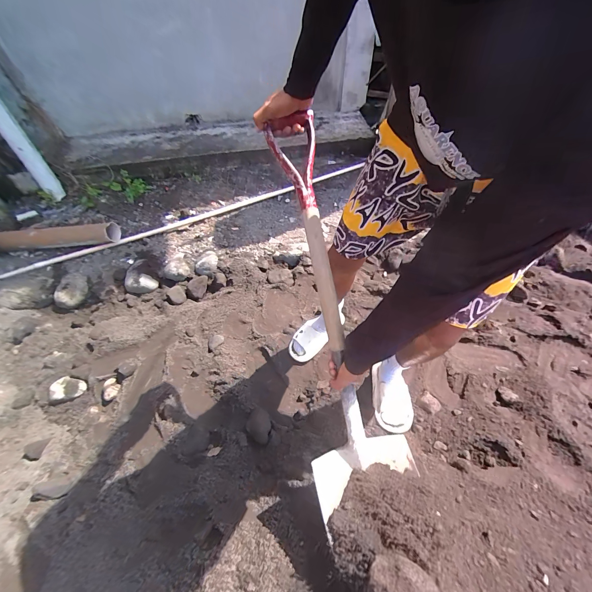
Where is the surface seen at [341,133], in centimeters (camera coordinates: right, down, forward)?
(35.4, -125.1, 217.1)

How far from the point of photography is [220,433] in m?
0.905

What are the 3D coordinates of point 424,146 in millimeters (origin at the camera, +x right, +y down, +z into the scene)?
(126, -147, 277)

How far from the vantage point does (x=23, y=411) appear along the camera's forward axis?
3.431 ft

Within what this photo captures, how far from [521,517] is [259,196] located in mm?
1864

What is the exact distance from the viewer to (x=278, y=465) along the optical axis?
0.827 m

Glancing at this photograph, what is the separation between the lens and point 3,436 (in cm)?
99.3

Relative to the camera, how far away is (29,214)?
1.610 meters

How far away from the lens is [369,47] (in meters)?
2.020

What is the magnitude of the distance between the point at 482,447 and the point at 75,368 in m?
1.432

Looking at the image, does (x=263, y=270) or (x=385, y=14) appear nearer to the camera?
(x=385, y=14)

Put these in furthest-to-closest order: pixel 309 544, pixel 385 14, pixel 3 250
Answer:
pixel 3 250, pixel 309 544, pixel 385 14

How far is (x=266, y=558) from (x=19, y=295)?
1.523 meters

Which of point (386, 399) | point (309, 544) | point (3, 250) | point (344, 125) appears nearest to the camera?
point (309, 544)

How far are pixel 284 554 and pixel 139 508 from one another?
417 millimetres

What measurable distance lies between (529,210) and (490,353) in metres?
1.062

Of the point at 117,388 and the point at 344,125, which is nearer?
the point at 117,388

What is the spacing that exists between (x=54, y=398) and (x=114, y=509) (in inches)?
21.29

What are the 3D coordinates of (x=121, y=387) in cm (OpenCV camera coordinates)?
(-64.0, 33.4, 103.2)

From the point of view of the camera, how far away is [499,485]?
723 mm

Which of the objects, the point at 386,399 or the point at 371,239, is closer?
the point at 371,239

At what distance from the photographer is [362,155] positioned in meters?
2.120

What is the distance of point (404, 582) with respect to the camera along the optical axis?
1.451ft
